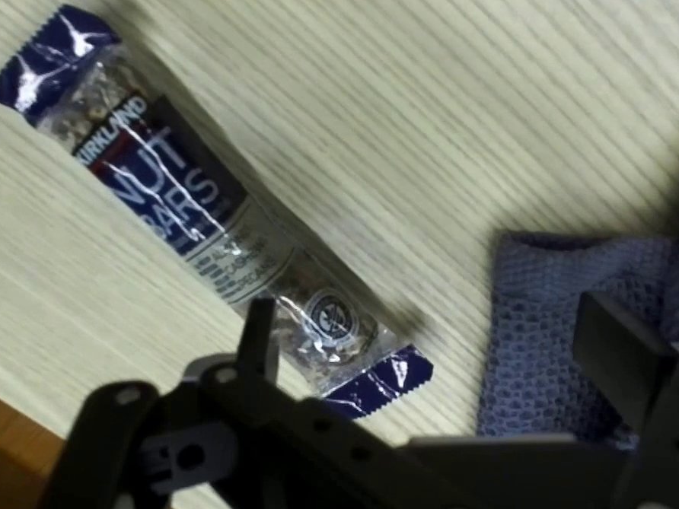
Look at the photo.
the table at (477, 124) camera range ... 7.0 inches
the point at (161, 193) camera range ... 6.4 inches
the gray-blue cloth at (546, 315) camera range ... 7.2 inches
